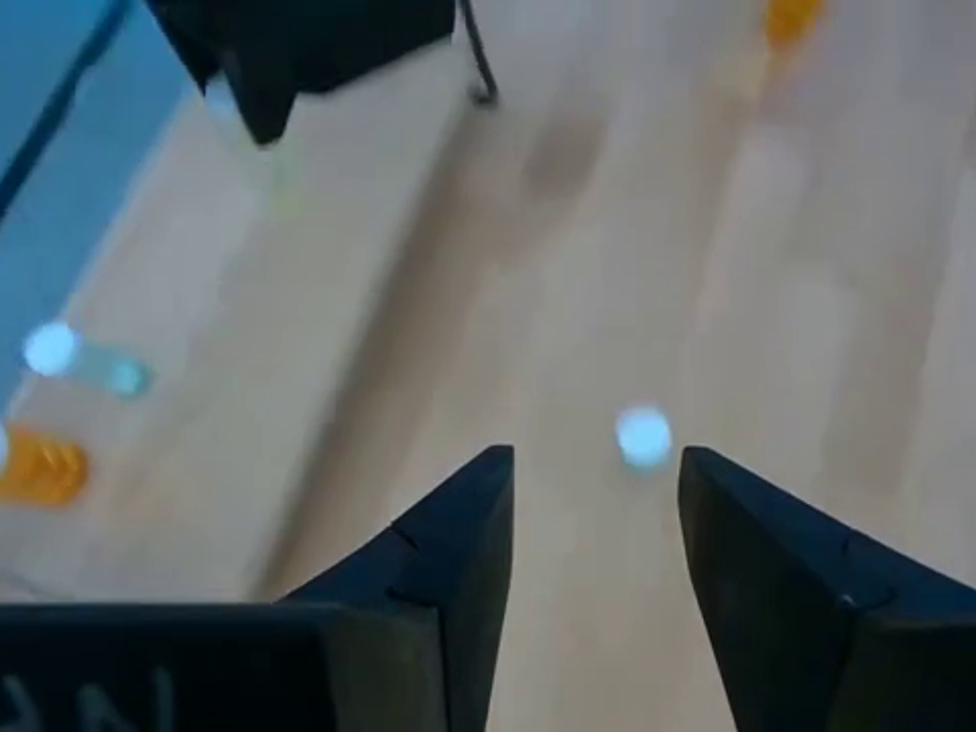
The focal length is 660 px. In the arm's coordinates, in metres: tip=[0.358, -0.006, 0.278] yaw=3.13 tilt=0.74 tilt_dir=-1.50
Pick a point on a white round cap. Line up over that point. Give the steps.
White round cap: pixel (641, 423)
Where the gripper would land: (594, 595)
Error right in the image: about 0.027 m
Error up in the image: about 0.080 m
Image right, in the arm's axes = (cos(yaw), sin(yaw)) = (cos(3.13), sin(3.13)) = (-1.000, 0.012)
Image up, in the arm's axes = (-sin(yaw), cos(yaw)) = (-0.012, -1.000)
Move = error right * image right + error up * image up = 0.027 * (-1.000, 0.012) + 0.080 * (-0.012, -1.000) = (-0.028, -0.080) m
Goal = tip + move = (0.358, -0.006) + (-0.028, -0.080) = (0.330, -0.086) m
Length of the move = sqrt((-0.028)^2 + (-0.080)^2) = 0.085 m
Lined up already (within 0.02 m)? 0.085 >= 0.02, so no
